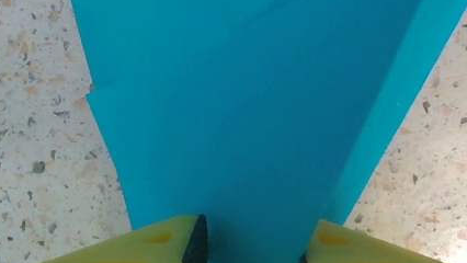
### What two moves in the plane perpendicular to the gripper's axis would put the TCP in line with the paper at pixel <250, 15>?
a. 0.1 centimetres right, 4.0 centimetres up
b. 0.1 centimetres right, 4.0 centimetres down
a.

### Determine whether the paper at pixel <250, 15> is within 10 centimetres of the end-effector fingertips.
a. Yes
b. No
a.

